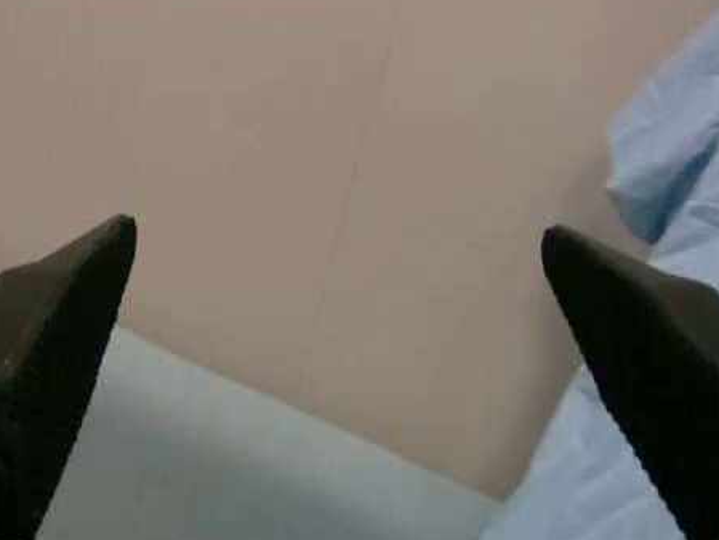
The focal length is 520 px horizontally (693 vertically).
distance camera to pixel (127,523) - 573 millimeters
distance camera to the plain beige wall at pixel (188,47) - 571 millimeters
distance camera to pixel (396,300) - 643 millimeters
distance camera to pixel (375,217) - 622 millimeters
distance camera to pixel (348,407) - 669 millimeters
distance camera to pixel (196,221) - 599 millimeters
